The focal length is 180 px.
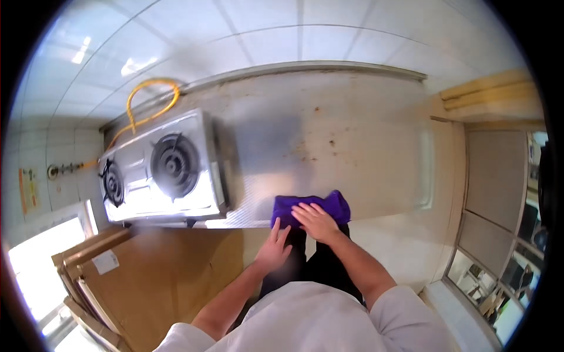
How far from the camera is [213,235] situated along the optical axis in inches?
39.79

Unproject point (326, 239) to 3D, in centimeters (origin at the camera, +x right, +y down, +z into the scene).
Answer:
(15.3, 16.6, 53.2)

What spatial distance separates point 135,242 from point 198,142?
1.833 ft

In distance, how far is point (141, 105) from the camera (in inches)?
23.00

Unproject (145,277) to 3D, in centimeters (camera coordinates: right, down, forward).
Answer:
(-61.3, 42.4, 59.3)

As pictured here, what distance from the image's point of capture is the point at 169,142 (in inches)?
20.35

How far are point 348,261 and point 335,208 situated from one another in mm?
204

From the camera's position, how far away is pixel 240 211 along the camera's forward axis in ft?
3.948

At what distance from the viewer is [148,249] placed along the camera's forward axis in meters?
0.608

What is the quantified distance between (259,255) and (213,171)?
0.294 metres

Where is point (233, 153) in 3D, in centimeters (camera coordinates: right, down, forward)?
(-15.2, -11.3, 60.8)

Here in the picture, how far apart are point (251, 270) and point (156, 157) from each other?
1.630 ft

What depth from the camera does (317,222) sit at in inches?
22.08

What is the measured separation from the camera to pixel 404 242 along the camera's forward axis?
203.0 cm

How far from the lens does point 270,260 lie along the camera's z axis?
1.635ft

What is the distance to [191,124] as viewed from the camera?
0.500 meters
